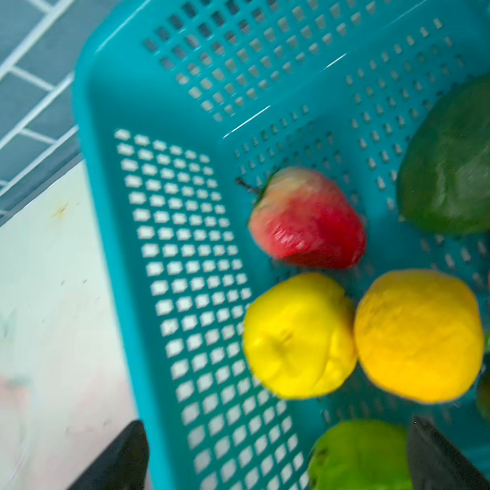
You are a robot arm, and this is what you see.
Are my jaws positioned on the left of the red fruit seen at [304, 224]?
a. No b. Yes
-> b
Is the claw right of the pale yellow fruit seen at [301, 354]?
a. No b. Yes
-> a
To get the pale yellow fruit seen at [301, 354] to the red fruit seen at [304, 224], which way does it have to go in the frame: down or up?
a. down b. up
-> b
